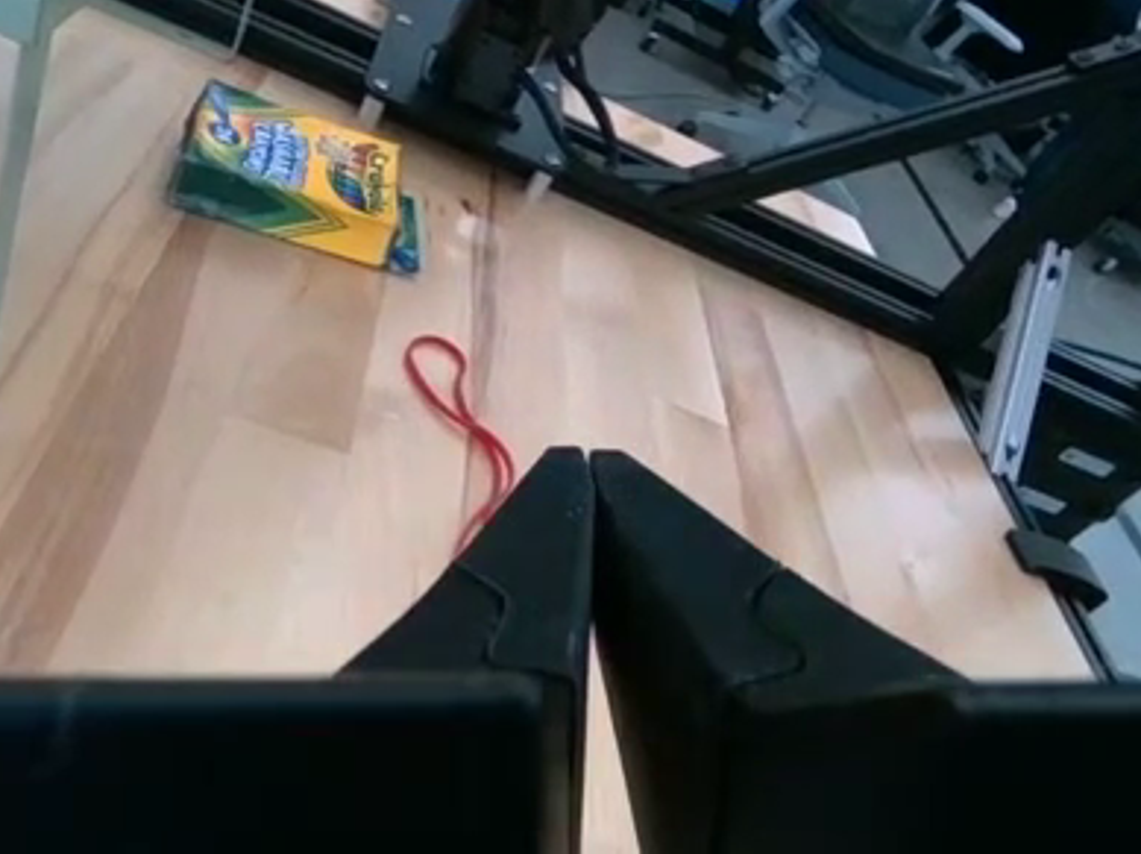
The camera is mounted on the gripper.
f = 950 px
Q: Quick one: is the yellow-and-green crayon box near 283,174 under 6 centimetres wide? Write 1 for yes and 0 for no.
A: 0
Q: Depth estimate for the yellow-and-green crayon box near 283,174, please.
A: Around 423 millimetres.
